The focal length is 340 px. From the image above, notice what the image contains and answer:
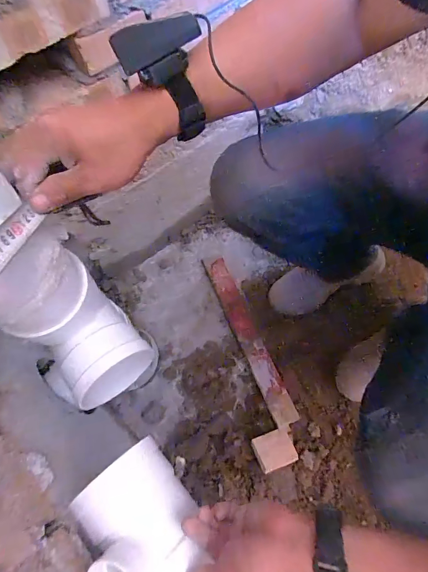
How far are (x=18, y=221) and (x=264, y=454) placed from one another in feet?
2.015

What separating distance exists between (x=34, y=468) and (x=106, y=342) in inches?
6.61

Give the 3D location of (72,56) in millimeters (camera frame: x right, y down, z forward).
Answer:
(-191, -309, 464)

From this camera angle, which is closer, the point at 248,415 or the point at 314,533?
the point at 314,533

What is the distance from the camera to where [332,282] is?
0.834 meters

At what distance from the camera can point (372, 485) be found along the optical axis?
649mm

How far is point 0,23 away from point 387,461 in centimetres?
90.0

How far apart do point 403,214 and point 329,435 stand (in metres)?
0.470

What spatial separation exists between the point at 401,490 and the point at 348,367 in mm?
241

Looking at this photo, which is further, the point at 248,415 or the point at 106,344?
the point at 248,415

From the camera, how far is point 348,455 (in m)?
0.690

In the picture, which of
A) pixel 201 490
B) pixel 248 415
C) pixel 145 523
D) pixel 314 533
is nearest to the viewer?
pixel 314 533

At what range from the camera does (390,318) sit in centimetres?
76.6

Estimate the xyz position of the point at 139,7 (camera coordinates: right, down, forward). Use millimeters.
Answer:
(-104, -387, 478)

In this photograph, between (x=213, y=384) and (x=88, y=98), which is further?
(x=213, y=384)

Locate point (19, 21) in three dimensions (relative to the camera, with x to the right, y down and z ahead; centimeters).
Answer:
(-22.2, -30.1, 39.2)

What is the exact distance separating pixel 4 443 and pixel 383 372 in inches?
27.94

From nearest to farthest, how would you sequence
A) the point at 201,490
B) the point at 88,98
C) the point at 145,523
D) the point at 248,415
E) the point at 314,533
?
the point at 314,533 → the point at 145,523 → the point at 88,98 → the point at 201,490 → the point at 248,415

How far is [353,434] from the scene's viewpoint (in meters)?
0.709

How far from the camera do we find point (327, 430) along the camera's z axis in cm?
72.8

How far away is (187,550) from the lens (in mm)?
362

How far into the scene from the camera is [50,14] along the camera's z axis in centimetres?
40.8

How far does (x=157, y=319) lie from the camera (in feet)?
2.703
